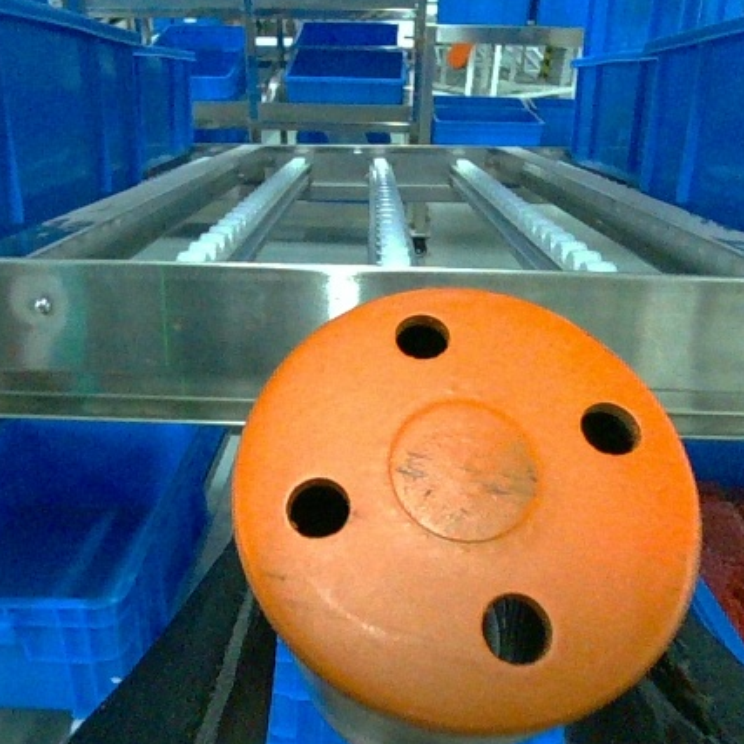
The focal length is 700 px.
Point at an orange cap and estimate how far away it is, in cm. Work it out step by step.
Pixel: (467, 500)
Edge pixels: (298, 348), (633, 683)
Size in pixels = √((633 - 298)² + (683 - 348)²) = 474 px
Physical size ≈ 4.4 cm
Depth = focal length × physical size / size in pixels = 700 × 4.4 / 474 = 6.5 cm
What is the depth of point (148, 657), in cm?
7.1
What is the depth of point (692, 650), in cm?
6.7
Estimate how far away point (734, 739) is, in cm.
6.2
